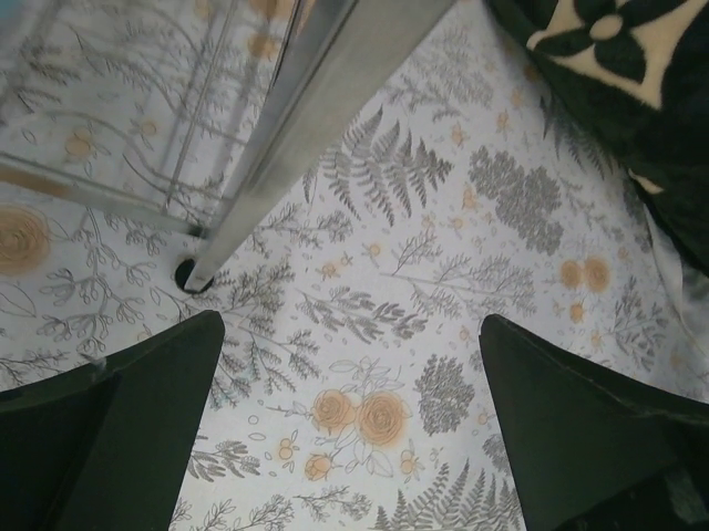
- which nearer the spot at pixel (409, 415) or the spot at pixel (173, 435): The spot at pixel (173, 435).
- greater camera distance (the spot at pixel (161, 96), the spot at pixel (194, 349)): The spot at pixel (161, 96).
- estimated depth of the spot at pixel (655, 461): 6.2 cm.
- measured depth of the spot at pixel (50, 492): 7.1 cm.
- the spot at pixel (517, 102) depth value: 43.0 cm.
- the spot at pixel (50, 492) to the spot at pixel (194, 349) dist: 6.0 cm.
